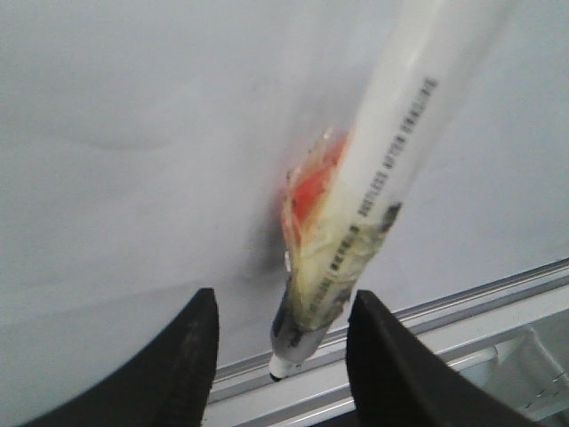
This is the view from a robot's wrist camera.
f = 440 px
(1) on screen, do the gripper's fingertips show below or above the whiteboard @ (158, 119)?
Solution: below
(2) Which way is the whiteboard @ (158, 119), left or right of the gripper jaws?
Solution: left
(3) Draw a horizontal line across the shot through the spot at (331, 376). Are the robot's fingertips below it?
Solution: no
